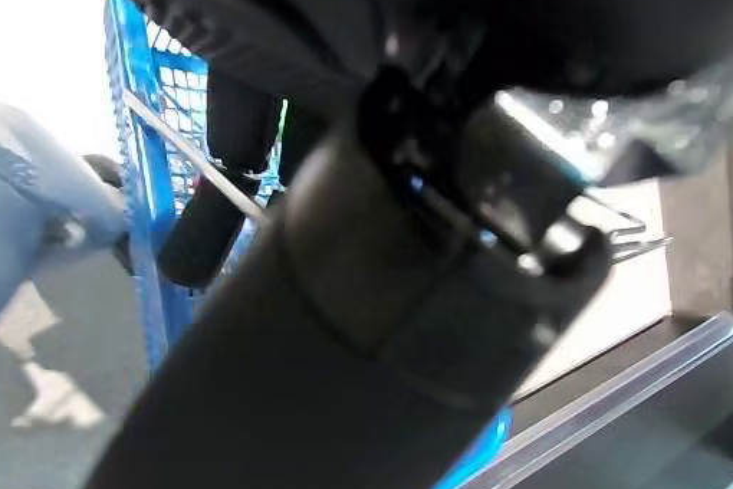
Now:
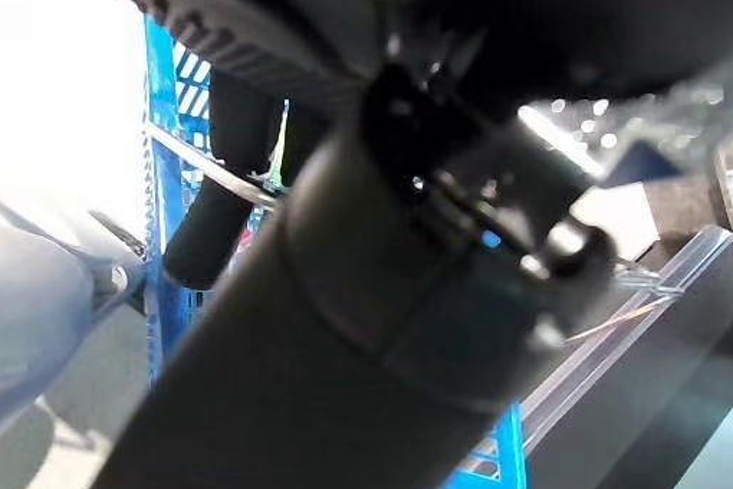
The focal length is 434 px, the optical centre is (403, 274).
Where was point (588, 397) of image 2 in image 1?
[562, 460]
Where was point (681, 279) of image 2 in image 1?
[683, 362]
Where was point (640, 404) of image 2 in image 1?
[614, 479]
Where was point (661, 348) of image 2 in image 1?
[648, 427]
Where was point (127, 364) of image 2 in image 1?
[108, 318]
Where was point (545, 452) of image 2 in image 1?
out of view
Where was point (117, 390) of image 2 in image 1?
[92, 342]
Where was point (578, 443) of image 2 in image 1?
out of view
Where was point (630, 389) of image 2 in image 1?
[607, 461]
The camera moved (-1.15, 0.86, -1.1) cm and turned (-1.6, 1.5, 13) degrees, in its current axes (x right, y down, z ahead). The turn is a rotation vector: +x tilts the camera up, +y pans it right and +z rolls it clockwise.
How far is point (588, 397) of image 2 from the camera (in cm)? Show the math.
Match in image 1: (562, 460)
Lens distortion: small
With the camera's turn undone = (562, 460) rotated by (1.6, -1.5, -13) degrees = (583, 406)
Parallax in y = 406 - 397 = 9 px, too small to triangulate
Depth ~ 62.8 cm
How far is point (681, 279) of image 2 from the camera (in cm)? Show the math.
Match in image 1: (683, 362)
Lens distortion: small
With the camera's turn undone = (683, 362) rotated by (1.6, -1.5, -13) degrees = (677, 286)
Parallax in y = 286 - 279 = 7 px, too small to triangulate
Depth ~ 73.9 cm
